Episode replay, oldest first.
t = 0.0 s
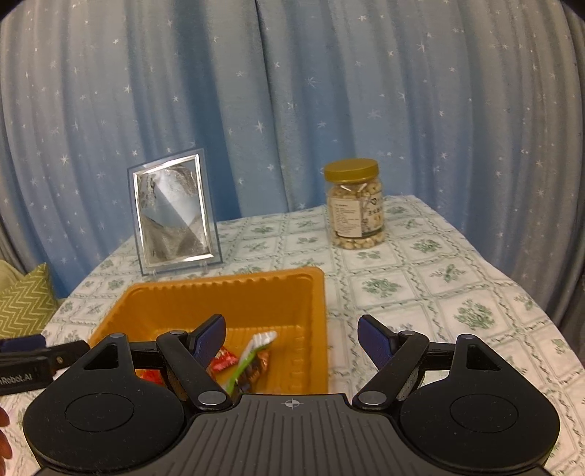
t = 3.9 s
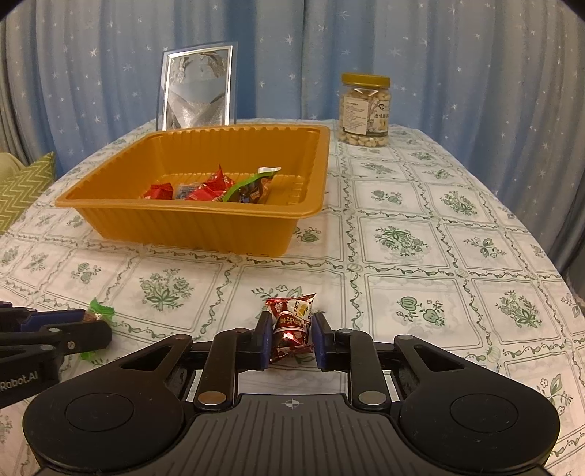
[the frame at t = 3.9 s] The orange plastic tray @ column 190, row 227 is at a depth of 209 mm.
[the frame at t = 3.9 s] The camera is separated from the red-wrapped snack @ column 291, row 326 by 140 mm.
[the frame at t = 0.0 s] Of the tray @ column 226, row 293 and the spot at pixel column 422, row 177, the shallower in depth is the tray @ column 226, row 293.
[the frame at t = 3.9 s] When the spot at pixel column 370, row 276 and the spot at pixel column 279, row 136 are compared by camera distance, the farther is the spot at pixel column 279, row 136.
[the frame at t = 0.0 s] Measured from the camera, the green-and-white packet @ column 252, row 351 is 261 mm away.
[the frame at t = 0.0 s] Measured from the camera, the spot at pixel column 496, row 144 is 571 mm away.
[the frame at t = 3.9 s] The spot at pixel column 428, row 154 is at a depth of 445 mm.
